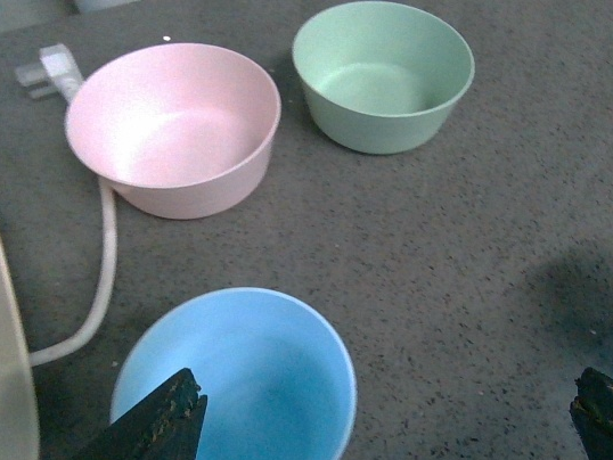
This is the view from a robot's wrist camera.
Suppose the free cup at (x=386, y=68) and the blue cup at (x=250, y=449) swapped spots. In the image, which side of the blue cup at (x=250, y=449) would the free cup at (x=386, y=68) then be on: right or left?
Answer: Left.
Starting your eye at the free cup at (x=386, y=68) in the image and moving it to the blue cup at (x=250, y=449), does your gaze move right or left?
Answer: Left.
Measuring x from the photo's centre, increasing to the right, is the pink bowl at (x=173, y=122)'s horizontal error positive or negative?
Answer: Negative.
